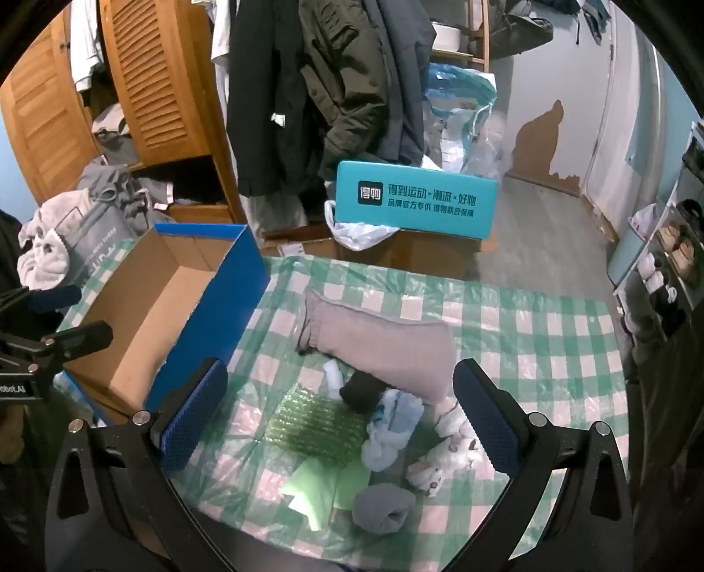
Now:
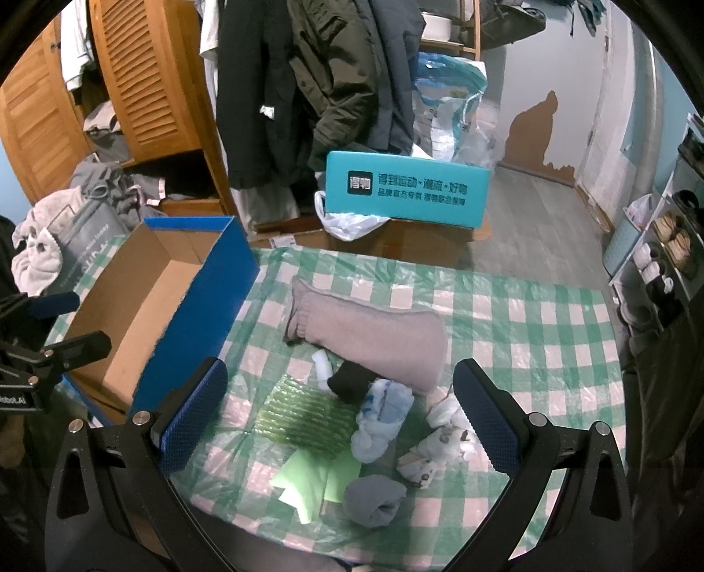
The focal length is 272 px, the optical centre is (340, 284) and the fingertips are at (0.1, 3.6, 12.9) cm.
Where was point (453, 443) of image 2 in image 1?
[461, 452]
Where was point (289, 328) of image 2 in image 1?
[302, 338]
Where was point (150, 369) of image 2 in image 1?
[161, 377]
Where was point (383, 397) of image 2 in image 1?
[393, 407]
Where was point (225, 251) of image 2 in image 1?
[237, 260]
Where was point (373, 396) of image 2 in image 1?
[384, 406]
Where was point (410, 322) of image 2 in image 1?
[419, 333]
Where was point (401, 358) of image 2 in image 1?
[411, 368]
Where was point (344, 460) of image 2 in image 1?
[354, 468]
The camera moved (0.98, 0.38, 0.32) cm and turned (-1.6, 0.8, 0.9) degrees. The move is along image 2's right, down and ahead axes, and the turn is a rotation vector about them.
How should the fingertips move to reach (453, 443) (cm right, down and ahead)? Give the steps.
Same point in image 1: (461, 452)
Lens distortion: too large to triangulate
Depth by eye ≈ 22.1 cm
Right of the camera ≈ 11.3 cm
Down from the camera ≈ 16.0 cm
Offset = (right, down, depth) − fingertips = (11.3, 16.0, 22.1) − (0.1, 3.6, 12.9) = (11.2, 12.4, 9.2) cm
Would closing now pinch that exact spot? no
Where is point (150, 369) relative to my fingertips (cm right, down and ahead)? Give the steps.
Same point in image 1: (161, 377)
Lens distortion: too large to triangulate
Depth by eye ≈ 20.9 cm
Right of the camera ≈ -18.6 cm
Down from the camera ≈ 8.4 cm
Offset = (right, down, depth) − fingertips = (-18.6, 8.4, 20.9) − (0.1, 3.6, 12.9) = (-18.7, 4.8, 8.0) cm
Would closing now pinch that exact spot? no
